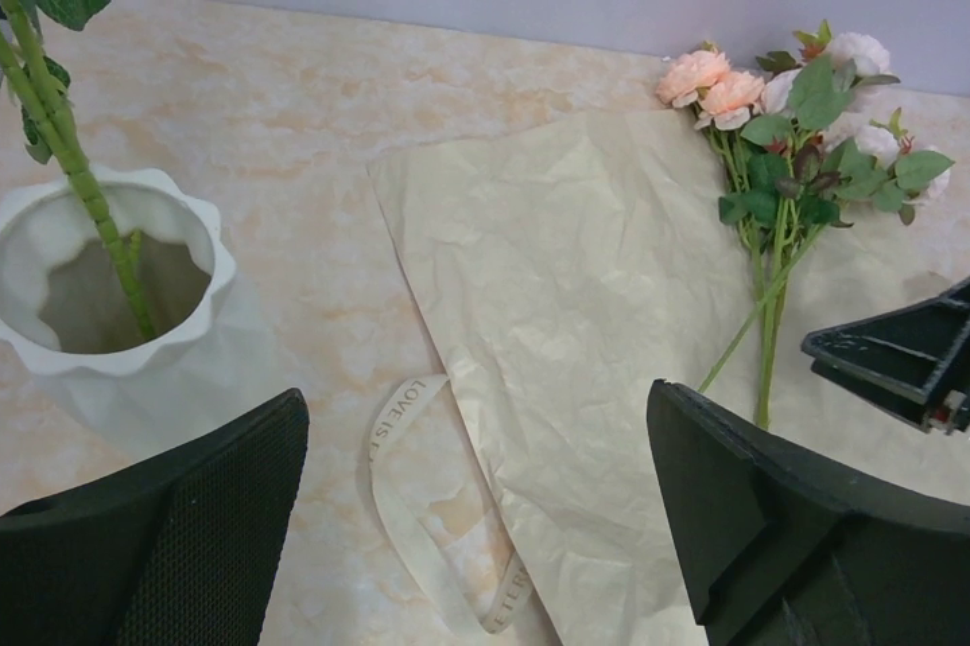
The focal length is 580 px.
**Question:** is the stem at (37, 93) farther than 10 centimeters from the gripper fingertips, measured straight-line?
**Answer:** Yes

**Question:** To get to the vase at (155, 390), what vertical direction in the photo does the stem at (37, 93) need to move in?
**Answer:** down

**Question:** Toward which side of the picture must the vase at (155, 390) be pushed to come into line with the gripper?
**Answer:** right

